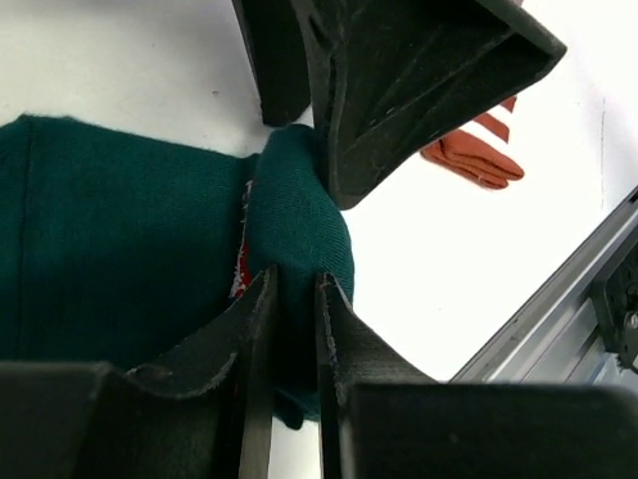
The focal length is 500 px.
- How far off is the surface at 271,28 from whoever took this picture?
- 15.1 centimetres
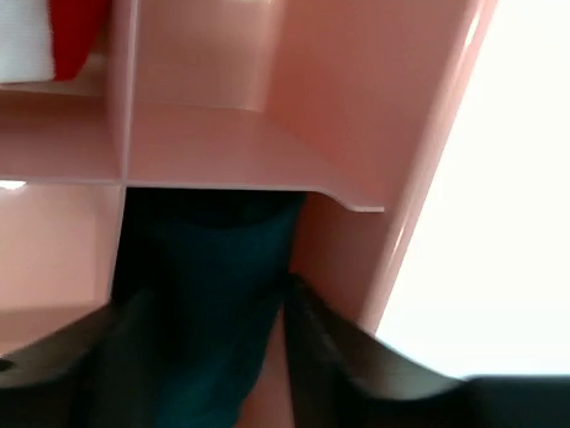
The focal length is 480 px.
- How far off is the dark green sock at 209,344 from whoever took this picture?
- 14.0 centimetres
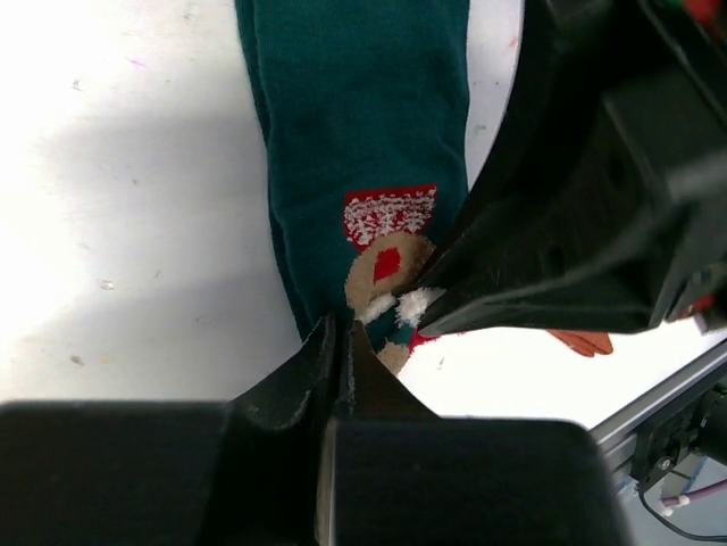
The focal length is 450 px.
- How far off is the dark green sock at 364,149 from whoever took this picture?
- 15.3 centimetres
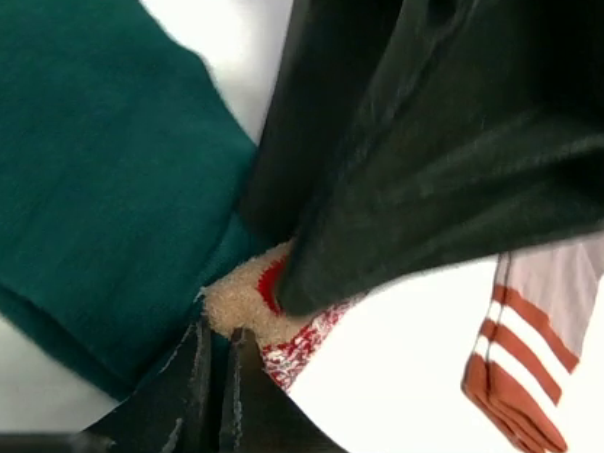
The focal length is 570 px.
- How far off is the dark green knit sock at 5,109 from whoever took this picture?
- 13.0 centimetres
